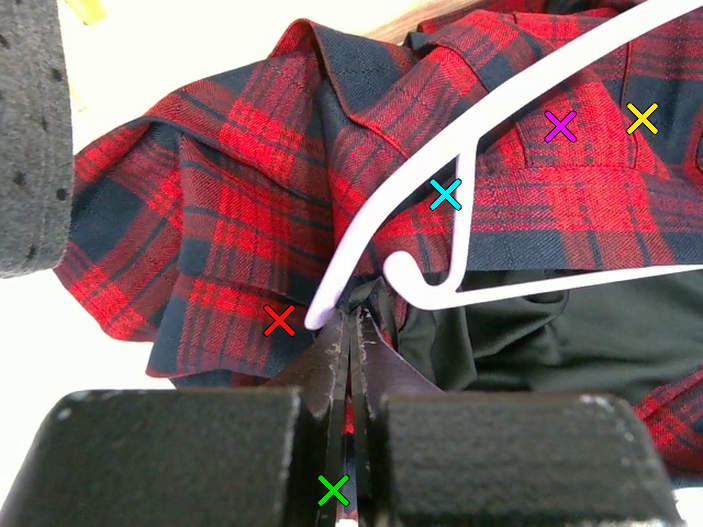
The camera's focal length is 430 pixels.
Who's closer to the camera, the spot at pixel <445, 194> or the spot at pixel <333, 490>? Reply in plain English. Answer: Of the two, the spot at pixel <445, 194> and the spot at pixel <333, 490>, the one nearest the camera is the spot at pixel <333, 490>.
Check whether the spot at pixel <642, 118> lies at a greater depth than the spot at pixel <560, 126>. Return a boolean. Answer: True
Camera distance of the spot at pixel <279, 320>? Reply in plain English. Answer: In camera coordinates, the spot at pixel <279, 320> has a depth of 20.0 centimetres.
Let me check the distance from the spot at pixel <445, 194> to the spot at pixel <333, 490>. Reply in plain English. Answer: Taking depth into account, the spot at pixel <445, 194> and the spot at pixel <333, 490> are 12.5 centimetres apart.
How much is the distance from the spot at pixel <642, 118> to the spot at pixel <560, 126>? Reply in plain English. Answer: The actual distance between the spot at pixel <642, 118> and the spot at pixel <560, 126> is close to 7.4 centimetres.
